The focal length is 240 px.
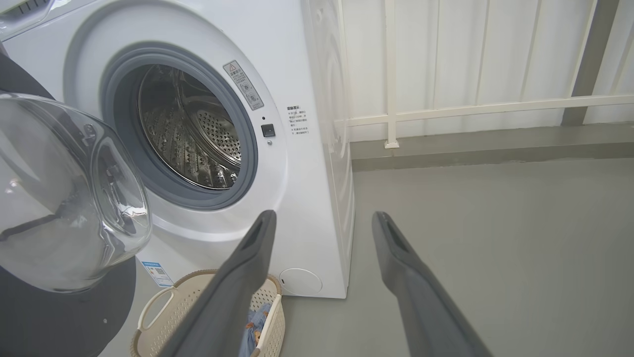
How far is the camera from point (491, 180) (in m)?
0.963

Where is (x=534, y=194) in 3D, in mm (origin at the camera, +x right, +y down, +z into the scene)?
(774, 53, 834)

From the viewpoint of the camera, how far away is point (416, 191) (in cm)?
98.2

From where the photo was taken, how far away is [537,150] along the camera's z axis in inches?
40.40

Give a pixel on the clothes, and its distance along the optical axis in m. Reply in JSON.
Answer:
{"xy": [252, 329], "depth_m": 0.499}

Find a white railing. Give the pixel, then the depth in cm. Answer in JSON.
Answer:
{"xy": [474, 109], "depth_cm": 106.4}

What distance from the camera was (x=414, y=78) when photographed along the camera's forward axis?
1083 mm

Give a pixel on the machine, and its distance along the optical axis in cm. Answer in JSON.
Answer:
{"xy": [307, 174], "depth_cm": 43.5}

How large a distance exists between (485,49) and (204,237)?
1210 millimetres

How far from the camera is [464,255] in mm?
668

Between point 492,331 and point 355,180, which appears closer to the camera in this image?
point 492,331

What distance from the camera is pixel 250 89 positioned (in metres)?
0.396

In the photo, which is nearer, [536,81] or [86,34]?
[86,34]

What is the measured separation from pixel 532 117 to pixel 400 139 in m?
0.595

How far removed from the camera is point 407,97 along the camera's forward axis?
1131 mm

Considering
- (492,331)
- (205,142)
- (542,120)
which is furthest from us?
(542,120)

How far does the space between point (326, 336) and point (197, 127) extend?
689mm

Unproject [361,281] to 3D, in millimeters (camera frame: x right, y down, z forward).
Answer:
(124, 274, 653)

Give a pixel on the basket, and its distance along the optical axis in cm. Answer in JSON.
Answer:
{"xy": [164, 307], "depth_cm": 54.0}

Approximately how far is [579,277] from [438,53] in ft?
2.924

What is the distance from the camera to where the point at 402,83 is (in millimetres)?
1104
